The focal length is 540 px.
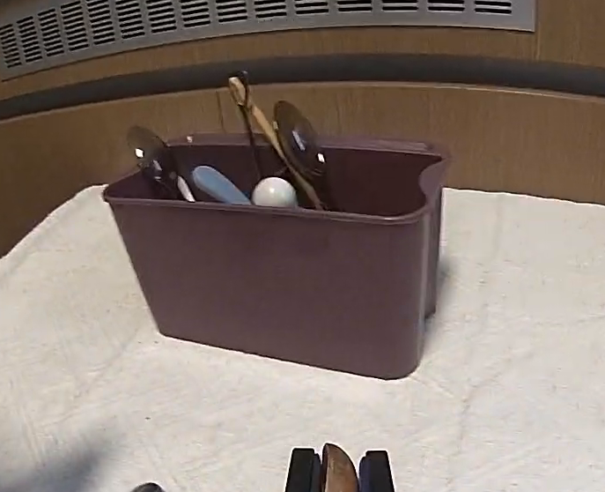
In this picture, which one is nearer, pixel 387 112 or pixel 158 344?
pixel 158 344

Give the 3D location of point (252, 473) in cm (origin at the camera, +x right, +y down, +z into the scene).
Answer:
(-2.6, 11.2, 25.1)

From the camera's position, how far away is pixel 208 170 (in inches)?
10.66

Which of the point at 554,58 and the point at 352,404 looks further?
the point at 554,58

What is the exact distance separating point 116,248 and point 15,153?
0.31 metres

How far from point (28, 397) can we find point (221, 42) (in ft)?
1.13

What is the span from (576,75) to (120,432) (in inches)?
16.85

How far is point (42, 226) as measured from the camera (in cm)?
51.5

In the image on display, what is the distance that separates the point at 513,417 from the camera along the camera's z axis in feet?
0.84

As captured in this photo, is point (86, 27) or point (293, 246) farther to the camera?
point (86, 27)

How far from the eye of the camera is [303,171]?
1.058 ft

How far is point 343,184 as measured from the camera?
322 millimetres

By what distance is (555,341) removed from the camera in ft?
0.98

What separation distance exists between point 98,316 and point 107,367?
0.06 m

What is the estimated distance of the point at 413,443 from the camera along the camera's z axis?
0.831 ft

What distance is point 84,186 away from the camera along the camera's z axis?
25.01 inches

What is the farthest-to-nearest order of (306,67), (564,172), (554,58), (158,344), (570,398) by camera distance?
(306,67) > (564,172) > (554,58) > (158,344) > (570,398)

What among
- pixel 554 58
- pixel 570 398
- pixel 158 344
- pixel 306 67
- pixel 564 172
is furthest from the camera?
pixel 306 67

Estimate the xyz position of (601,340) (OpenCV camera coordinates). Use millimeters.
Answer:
(183, 53, 291)

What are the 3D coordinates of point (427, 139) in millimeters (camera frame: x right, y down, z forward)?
(109, -96, 467)

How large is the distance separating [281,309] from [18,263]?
0.31m

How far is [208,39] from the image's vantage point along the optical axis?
19.01 inches

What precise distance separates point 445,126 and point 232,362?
27.5 cm
